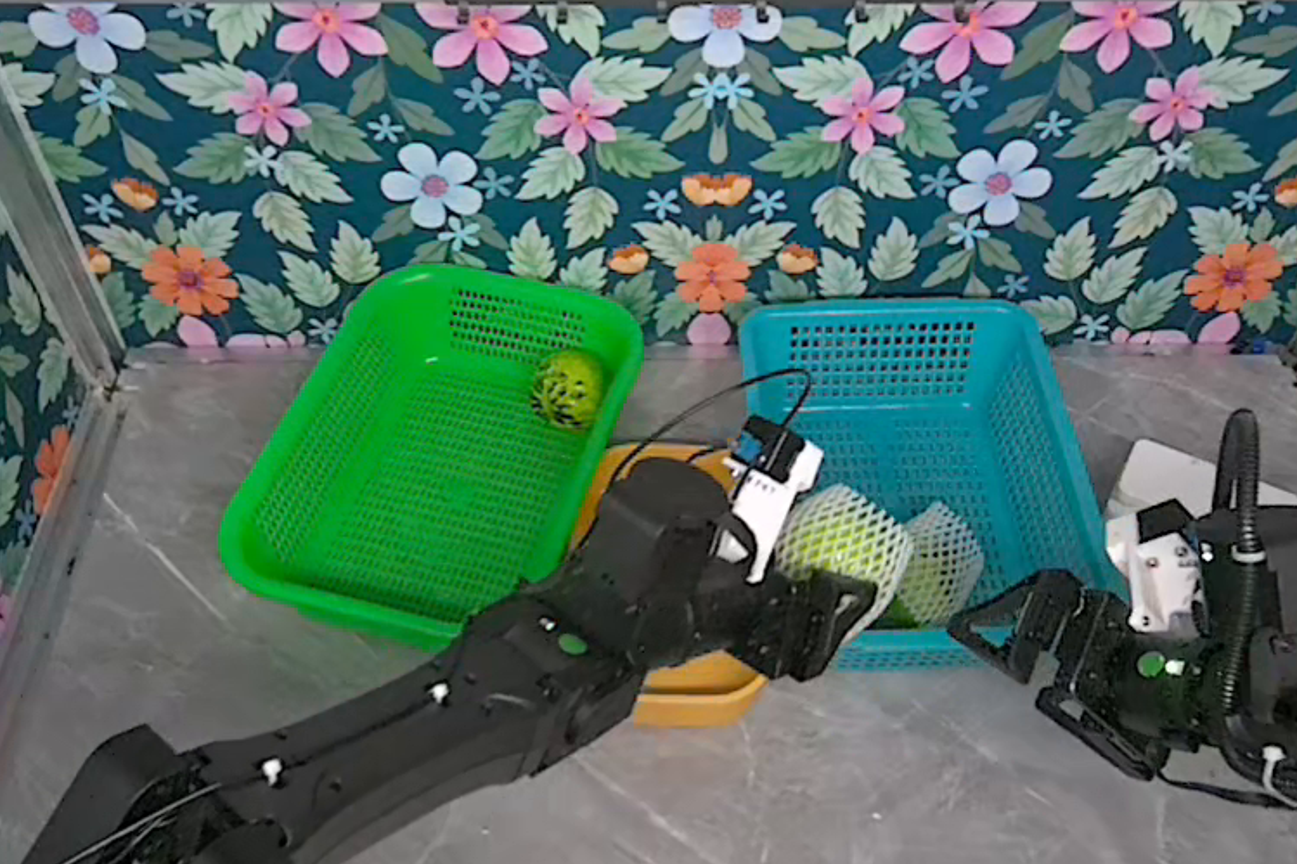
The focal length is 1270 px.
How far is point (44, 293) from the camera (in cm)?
117.2
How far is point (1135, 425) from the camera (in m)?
1.183
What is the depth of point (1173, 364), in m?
1.240
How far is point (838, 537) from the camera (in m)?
0.808
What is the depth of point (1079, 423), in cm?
117.1
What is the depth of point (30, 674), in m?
1.039
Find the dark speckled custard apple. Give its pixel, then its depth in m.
(565, 392), 1.111 m
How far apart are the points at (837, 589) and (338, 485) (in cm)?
53.1
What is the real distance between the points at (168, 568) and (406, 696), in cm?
58.6
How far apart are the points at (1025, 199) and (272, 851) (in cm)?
90.8
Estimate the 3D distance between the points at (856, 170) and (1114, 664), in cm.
56.0
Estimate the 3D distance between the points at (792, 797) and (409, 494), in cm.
42.2
